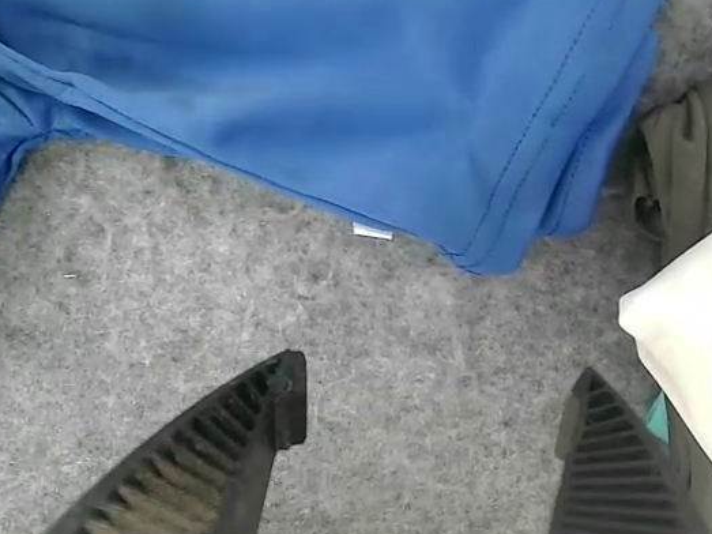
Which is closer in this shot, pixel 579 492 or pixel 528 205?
pixel 579 492

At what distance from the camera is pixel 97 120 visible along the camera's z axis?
206 millimetres

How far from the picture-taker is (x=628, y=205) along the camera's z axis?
232mm

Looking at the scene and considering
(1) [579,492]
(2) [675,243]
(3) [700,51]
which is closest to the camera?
(1) [579,492]

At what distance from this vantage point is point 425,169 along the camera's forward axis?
20.5 cm

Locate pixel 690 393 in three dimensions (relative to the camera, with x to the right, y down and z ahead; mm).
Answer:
(97, 37, 180)

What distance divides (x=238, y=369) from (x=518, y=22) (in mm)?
155

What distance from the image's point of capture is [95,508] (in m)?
0.083

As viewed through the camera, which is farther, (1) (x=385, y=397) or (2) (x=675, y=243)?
(1) (x=385, y=397)

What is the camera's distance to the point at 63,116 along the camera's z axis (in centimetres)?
20.3

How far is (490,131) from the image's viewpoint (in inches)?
7.92

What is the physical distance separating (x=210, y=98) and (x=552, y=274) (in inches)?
5.51

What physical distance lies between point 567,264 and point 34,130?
0.640 ft

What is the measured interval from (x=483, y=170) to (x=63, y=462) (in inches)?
7.58

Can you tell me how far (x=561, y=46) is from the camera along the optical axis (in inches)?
7.40

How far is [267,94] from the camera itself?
0.200 meters

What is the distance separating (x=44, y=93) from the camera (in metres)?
0.197

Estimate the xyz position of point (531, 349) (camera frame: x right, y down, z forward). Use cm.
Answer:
(6.9, 3.2, 24.2)

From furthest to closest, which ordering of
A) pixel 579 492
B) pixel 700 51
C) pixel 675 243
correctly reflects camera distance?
pixel 700 51 > pixel 675 243 > pixel 579 492

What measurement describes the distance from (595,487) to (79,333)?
0.626ft

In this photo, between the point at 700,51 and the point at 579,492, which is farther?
the point at 700,51

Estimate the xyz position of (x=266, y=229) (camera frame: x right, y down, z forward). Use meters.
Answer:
(-0.033, -0.014, 0.226)

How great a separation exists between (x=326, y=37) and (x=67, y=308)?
134mm
